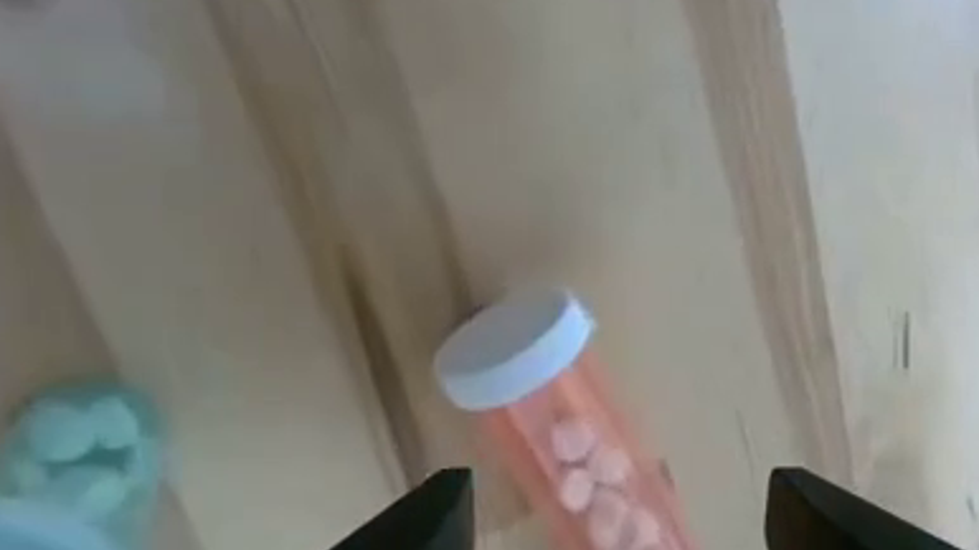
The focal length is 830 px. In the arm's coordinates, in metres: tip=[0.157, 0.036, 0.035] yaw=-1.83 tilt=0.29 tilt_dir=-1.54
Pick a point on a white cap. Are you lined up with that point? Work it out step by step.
White cap: at (513, 348)
Going straight down, the gripper lands at: (540, 393)
Error right in the image ≈ -0.005 m
Error up in the image ≈ 0.008 m
Image right, in the arm's axes = (cos(yaw), sin(yaw)) = (cos(-1.83), sin(-1.83)) = (-0.256, -0.967)
Image up, in the arm's axes = (-sin(yaw), cos(yaw)) = (0.967, -0.256)
Move = error right · image right + error up · image up = -0.005 · (-0.256, -0.967) + 0.008 · (0.967, -0.256) = (0.009, 0.003) m
Goal = tip + move = (0.157, 0.036) + (0.009, 0.003) = (0.166, 0.039) m
Length of the move = √(0.009² + 0.003²) = 0.009 m
Lined up (within 0.02 m)? 0.009 < 0.02, so yes
